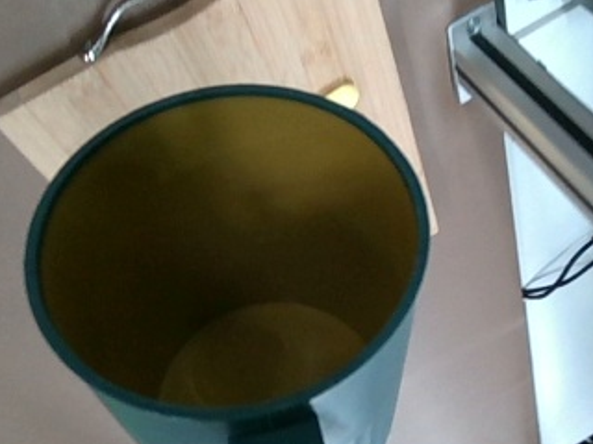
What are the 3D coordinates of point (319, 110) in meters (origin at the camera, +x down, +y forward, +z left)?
(-0.024, 0.157, -0.005)

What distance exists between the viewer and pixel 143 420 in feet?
0.41

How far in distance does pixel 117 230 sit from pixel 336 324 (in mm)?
68

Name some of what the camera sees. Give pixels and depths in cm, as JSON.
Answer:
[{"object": "cup", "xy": [228, 274], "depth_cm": 19.4}]

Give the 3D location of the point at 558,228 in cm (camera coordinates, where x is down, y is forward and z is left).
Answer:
(0.7, 80.8, -30.2)

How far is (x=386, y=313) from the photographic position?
17.9cm

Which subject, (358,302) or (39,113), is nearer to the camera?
(358,302)

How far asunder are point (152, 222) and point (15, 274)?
0.39m

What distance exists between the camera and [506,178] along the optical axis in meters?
0.70

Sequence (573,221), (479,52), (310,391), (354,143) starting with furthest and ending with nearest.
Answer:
(573,221)
(479,52)
(354,143)
(310,391)

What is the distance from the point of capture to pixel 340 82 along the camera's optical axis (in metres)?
0.51

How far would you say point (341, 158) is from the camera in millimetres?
160

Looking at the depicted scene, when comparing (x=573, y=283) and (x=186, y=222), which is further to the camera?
(x=573, y=283)

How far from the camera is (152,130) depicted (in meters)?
0.16

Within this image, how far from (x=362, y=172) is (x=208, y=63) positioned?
0.32 meters

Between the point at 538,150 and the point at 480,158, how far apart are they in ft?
0.57

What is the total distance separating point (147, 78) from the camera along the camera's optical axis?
444mm

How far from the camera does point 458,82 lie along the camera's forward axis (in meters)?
0.56
